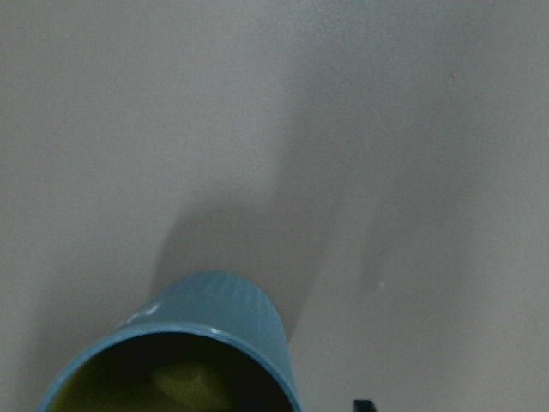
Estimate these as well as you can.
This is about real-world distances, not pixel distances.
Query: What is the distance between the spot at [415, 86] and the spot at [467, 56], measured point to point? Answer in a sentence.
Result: The vector from the spot at [415, 86] to the spot at [467, 56] has a length of 1.3 in.
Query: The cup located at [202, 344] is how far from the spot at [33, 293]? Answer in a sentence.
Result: The cup located at [202, 344] lies at a distance from the spot at [33, 293] of about 3.6 in.
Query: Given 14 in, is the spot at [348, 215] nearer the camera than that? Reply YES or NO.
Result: YES
